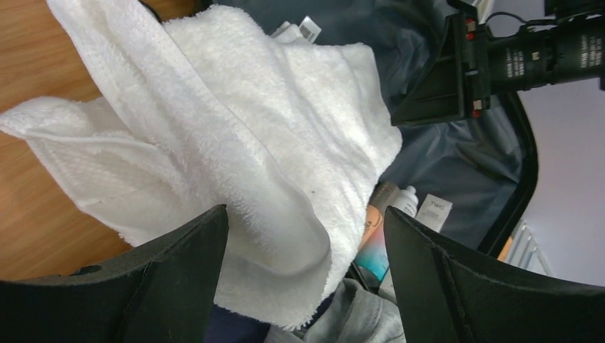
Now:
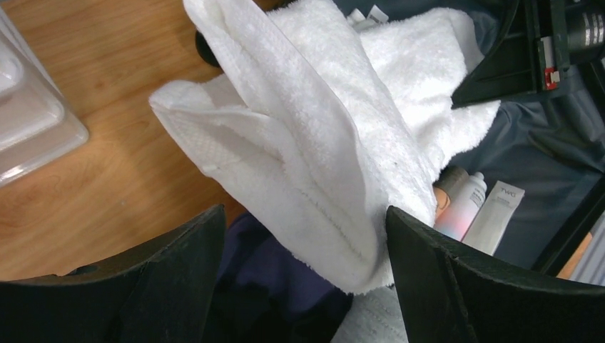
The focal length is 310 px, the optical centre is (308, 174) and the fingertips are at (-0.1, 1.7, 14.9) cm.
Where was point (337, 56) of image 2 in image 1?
[250, 74]
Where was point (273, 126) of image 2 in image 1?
[160, 157]
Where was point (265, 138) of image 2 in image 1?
[154, 170]
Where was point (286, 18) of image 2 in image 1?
[192, 28]
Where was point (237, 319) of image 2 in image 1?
out of view
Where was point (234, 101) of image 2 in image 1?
[116, 126]
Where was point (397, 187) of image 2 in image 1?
[316, 217]
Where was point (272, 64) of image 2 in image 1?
[164, 83]
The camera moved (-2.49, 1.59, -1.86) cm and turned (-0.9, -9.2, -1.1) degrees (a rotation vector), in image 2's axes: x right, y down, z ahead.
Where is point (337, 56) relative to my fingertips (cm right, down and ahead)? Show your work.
Match in image 1: (250, 74)
Lens distortion: small
Corrected for the turn = (250, 74) rotated by (0.9, 9.2, 1.1) degrees = (302, 70)
Shift in x = 302 - 337 = -35 px
Pixels from centre = 302 - 308 = -6 px
Depth = (focal length · move right - pixels from centre · move ahead) / shift = (310 · (-2.49) - (-6) · (-1.86)) / (-35) = (-771.9 - 11.16) / (-35) = -783.06 / (-35) = 22.4 cm
Right of the camera = (x - centre x) · depth / focal length = (337 - 308) · 22.4 / 310 = 2.1 cm
Down from the camera = (y - centre y) · depth / focal length = (56 - 174) · 22.4 / 310 = -8.5 cm
Offset = (right, down, depth) - fingertips = (2.1, -8.5, 22.4) - (-0.1, 1.7, 14.9) = (2.2, -10.2, 7.5) cm
Between the fingers? no
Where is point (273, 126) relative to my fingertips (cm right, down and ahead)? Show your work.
Match in image 1: (160, 157)
Lens distortion: small
Corrected for the turn = (160, 157) rotated by (0.9, 9.2, 1.1) degrees = (217, 151)
Shift in x = 217 - 273 = -56 px
Pixels from centre = 217 - 308 = -91 px
Depth = (focal length · move right - pixels from centre · move ahead) / shift = (310 · (-2.49) - (-91) · (-1.86)) / (-56) = (-771.9 - 169.26) / (-56) = -941.16 / (-56) = 16.8 cm
Right of the camera = (x - centre x) · depth / focal length = (273 - 308) · 16.8 / 310 = -1.9 cm
Down from the camera = (y - centre y) · depth / focal length = (126 - 174) · 16.8 / 310 = -2.6 cm
Offset = (right, down, depth) - fingertips = (-1.9, -2.6, 16.8) - (-0.1, 1.7, 14.9) = (-1.8, -4.3, 1.9) cm
Between the fingers? no
